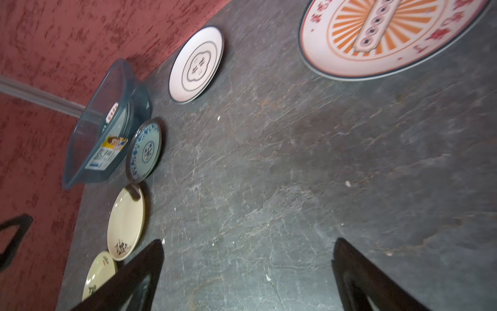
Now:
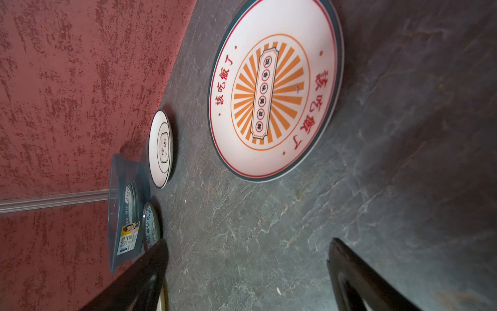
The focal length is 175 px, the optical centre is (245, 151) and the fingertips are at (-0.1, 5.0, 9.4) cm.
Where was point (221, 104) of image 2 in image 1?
[317, 22]
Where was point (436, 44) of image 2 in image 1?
out of view
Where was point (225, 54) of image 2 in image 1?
out of view
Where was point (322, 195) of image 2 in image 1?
[430, 96]
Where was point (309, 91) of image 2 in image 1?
[443, 11]
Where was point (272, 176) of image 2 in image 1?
[380, 74]
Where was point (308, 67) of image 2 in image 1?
out of view
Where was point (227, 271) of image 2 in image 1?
[270, 177]
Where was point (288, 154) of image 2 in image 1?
[406, 58]
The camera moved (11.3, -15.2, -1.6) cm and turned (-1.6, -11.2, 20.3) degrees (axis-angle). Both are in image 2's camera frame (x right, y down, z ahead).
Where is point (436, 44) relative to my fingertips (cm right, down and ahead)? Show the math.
Match in image 1: out of view, so can't triangulate
Depth by eye: about 9.8 cm
Right of the camera: about 10.8 cm
Down from the camera: about -5.6 cm
From the fingertips = (right, down, depth) - fingertips = (10.8, -5.6, 9.8) - (-0.1, 5.0, 9.4) = (10.9, -10.6, 0.4) cm
Between the fingers? no
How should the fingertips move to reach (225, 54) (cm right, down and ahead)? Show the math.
Match in image 1: out of view, so can't triangulate
Depth by eye: about 23.1 cm
Right of the camera: about -2.7 cm
Down from the camera: about -12.0 cm
From the fingertips = (right, down, depth) - fingertips = (-2.7, -12.0, 23.1) - (-0.1, 5.0, 9.4) = (-2.6, -17.0, 13.7) cm
Between the fingers? no
